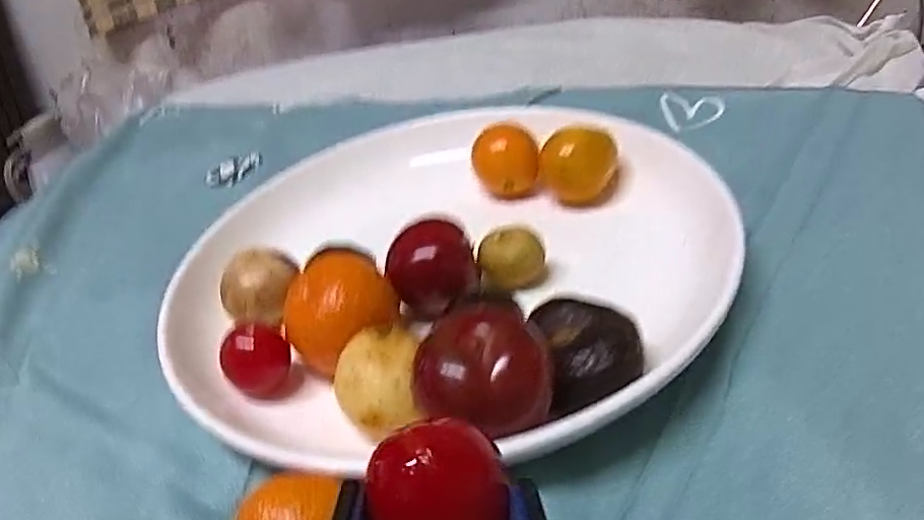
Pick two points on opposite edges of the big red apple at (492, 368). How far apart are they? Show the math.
True size ≈ 4.0 cm
Edges: (413, 365), (553, 372)
Apparent size = √((553 − 413)² + (372 − 365)²) = 140 px
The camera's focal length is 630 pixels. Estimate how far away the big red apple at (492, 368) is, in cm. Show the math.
Depth = focal length × true size / apparent size = 630 × 4.0 / 140 = 18.0 cm
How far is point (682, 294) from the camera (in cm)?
23.2
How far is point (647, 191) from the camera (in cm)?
29.0
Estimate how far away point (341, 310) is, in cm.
22.3
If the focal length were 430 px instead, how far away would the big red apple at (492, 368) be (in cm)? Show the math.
Depth = focal length × true size / apparent size = 430 × 4.0 / 140 = 12.3 cm
